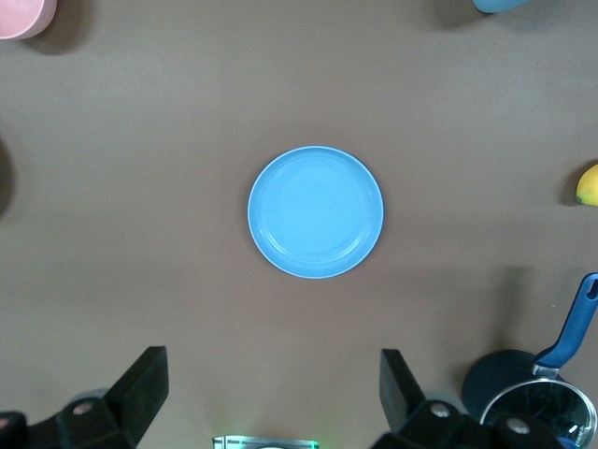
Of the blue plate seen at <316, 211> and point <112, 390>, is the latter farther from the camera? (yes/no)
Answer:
no
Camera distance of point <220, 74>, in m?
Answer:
The camera is separated from point <220, 74> by 0.504 metres.
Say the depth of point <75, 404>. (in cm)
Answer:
In camera coordinates, point <75, 404> has a depth of 10.5 centimetres.
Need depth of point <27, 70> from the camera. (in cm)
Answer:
The estimated depth of point <27, 70> from the camera is 51.0 centimetres.
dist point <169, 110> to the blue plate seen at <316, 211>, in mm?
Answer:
From point <169, 110> to the blue plate seen at <316, 211> it is 258 millimetres.
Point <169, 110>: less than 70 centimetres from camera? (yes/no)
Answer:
yes
